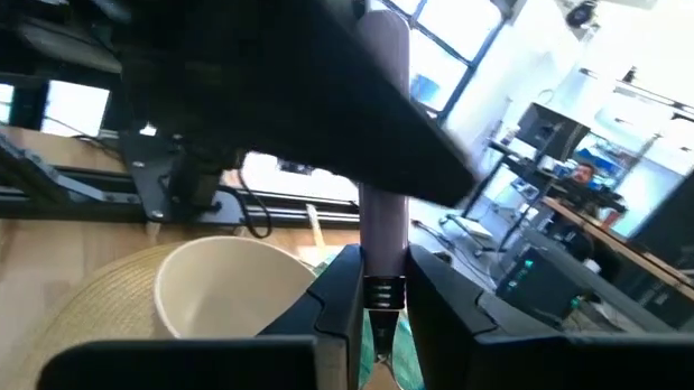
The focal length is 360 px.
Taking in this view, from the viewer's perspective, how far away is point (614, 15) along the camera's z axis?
4.630m

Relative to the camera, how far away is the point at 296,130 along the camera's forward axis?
86mm

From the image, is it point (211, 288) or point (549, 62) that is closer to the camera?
point (211, 288)

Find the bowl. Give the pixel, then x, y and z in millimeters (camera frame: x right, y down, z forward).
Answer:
[222,279], at (-117, 80, 343)

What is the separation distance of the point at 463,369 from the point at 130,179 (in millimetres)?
476

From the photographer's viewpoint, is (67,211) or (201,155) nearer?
(67,211)

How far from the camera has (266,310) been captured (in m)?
0.350

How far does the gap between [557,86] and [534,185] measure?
8.025 feet

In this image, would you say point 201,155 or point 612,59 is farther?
point 612,59

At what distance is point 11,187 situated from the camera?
1.134 feet

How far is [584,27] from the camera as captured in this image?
4.933 metres

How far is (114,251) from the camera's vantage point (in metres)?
0.360

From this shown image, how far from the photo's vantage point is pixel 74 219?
369mm

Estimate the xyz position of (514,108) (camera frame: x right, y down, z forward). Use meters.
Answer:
(2.405, -1.251, 5.179)

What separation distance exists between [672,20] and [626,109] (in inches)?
41.66

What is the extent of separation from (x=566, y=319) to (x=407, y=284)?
3.488 m

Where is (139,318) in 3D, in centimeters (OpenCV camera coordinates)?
(-17.7, 10.6, 30.9)

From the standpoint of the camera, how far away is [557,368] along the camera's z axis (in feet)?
0.125
